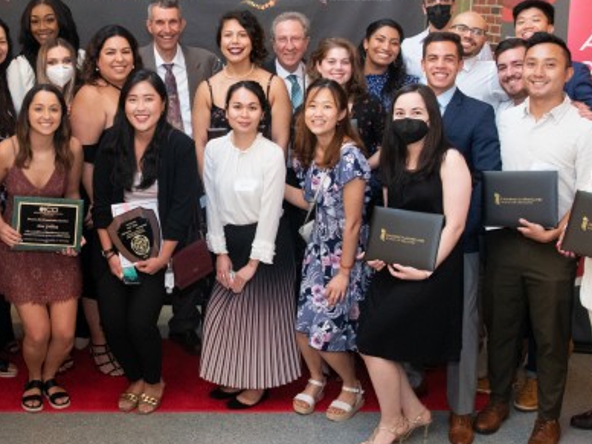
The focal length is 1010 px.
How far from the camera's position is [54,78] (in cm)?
509

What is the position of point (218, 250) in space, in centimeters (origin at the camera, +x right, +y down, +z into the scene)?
(-36, 14, 478)

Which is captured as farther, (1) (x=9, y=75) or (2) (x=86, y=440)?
(1) (x=9, y=75)

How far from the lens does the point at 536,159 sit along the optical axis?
177 inches

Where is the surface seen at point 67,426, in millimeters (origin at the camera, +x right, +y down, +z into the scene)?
(-1064, 958, 4664)

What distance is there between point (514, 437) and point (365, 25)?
339 centimetres

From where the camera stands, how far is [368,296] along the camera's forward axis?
454cm

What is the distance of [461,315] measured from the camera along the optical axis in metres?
4.51

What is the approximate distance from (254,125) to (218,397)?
1.42m

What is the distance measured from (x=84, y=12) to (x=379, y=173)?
3.25m

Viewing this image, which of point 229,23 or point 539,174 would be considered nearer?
point 539,174

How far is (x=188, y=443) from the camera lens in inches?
180

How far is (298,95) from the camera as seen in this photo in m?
5.47

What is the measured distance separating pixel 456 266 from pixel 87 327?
217 centimetres

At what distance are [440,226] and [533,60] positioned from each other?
0.85 meters

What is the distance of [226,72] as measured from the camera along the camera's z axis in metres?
5.23

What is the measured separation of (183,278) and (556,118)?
5.92 ft

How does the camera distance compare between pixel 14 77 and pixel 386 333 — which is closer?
pixel 386 333

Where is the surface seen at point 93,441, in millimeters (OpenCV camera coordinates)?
(-910, 992, 4514)

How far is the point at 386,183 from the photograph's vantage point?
4.41 m

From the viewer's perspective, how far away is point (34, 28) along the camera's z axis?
5556mm
